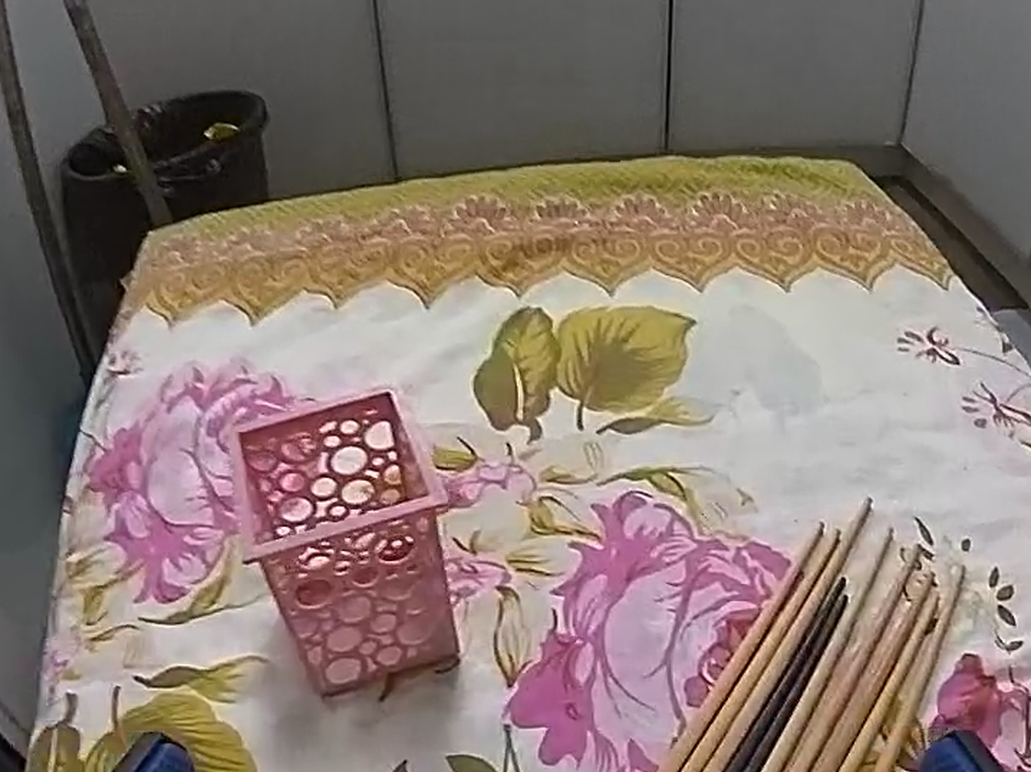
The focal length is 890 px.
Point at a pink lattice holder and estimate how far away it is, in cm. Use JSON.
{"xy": [335, 591], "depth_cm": 33.4}
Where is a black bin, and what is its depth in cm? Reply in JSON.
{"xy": [207, 171], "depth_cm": 85.2}
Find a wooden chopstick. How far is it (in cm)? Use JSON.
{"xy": [909, 715], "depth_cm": 35.5}
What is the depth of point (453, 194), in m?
0.658
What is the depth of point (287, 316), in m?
0.563
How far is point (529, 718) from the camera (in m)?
0.369
